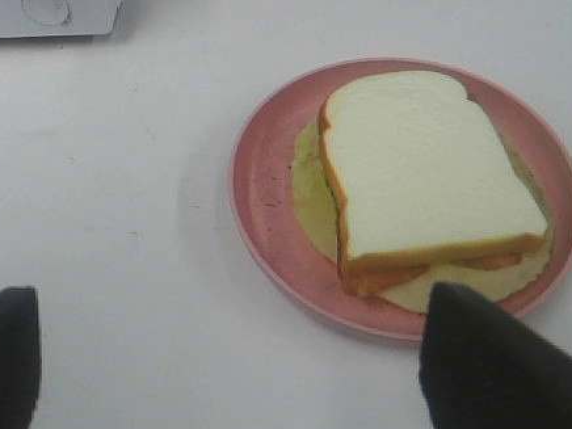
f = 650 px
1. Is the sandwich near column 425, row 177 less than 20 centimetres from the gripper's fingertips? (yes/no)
No
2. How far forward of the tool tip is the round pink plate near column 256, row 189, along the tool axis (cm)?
27.9 centimetres
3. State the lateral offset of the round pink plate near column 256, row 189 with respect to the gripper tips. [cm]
Right: 2.2 centimetres
